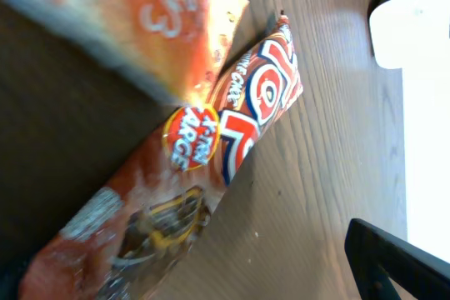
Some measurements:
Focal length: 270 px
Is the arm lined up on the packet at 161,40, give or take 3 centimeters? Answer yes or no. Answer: No.
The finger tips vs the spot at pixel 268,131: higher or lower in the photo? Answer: Lower.
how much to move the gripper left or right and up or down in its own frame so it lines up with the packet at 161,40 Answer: 1.2 centimeters left, 6.7 centimeters up.
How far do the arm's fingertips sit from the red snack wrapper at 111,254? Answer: 3.1 centimeters.
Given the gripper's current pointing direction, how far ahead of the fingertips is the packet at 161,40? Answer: 1.6 centimeters.
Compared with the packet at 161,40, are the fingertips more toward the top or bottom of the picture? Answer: Bottom.
